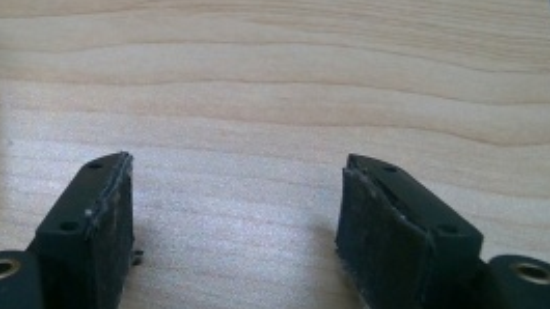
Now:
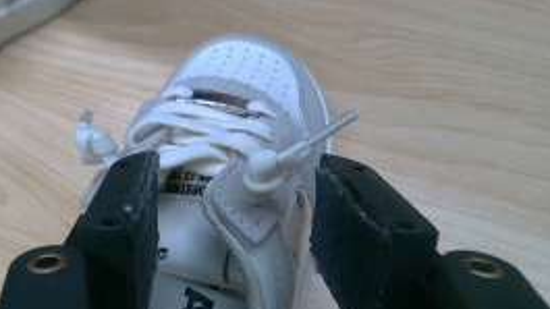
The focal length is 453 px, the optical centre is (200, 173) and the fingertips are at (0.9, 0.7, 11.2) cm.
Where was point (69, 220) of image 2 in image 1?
out of view
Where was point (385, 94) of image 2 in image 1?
[72, 12]
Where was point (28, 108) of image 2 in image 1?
out of view
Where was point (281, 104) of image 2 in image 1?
out of view
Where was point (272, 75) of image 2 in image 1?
out of view
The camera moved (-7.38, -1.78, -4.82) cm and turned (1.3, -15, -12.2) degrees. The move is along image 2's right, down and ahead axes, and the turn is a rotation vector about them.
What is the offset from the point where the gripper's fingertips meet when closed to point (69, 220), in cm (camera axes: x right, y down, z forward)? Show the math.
In image 1: out of view, so can't triangulate
Depth ≈ 18.6 cm
Right of the camera = (x - centre x) × depth / focal length = (69 - 200) × 18.6 / 453 = -5.4 cm
Down from the camera = (y - centre y) × depth / focal length = (220 - 173) × 18.6 / 453 = 1.9 cm
Offset = (right, down, depth) - fingertips = (-5.4, 1.9, 18.6) - (0.9, 0.7, 11.2) = (-6.3, 1.2, 7.4) cm
Between the fingers? no
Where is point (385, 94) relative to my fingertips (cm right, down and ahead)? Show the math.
In image 1: (72, 12)
Lens distortion: small
Corrected for the turn = (72, 12) rotated by (-1.3, 15, 12.2) degrees = (228, 18)
Disparity in x = 228 - 385 = -157 px
Pixels from centre = 228 - 200 = 28 px
Depth = (focal length × move right - pixels from centre × move ahead) / disparity = (453 × (-7.38) - 28 × (-4.82)) / (-157) = (-3343.14 - (-134.96)) / (-157) = -3208.18 / (-157) = 20.4 cm
Right of the camera = (x - centre x) × depth / focal length = (385 - 200) × 20.4 / 453 = 8.3 cm
Down from the camera = (y - centre y) × depth / focal length = (94 - 173) × 20.4 / 453 = -3.6 cm
Offset = (right, down, depth) - fingertips = (8.3, -3.6, 20.4) - (0.9, 0.7, 11.2) = (7.4, -4.3, 9.2) cm
Between the fingers? no
